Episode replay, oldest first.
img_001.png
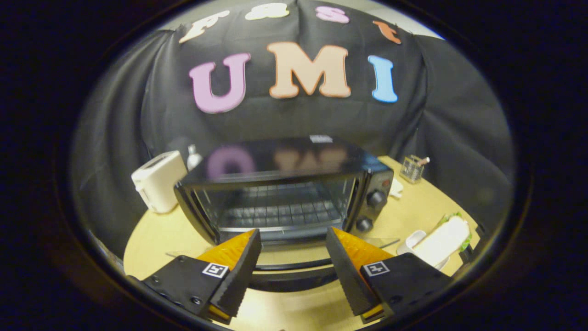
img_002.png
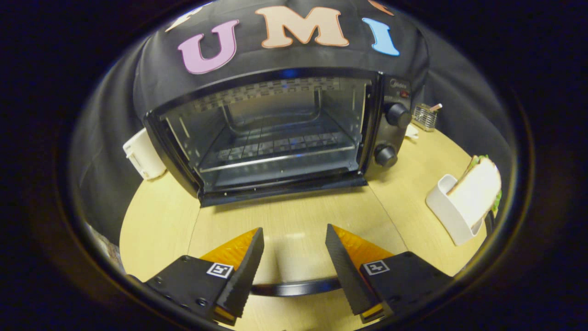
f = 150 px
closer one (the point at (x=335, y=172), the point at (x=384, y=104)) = The point at (x=384, y=104)
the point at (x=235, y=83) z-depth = 11.0 centimetres
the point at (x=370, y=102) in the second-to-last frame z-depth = 57.8 centimetres
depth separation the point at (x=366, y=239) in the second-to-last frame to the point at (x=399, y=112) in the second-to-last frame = 33.2 centimetres
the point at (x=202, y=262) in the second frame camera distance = 6.1 centimetres
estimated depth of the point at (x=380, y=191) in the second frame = 22.3 centimetres
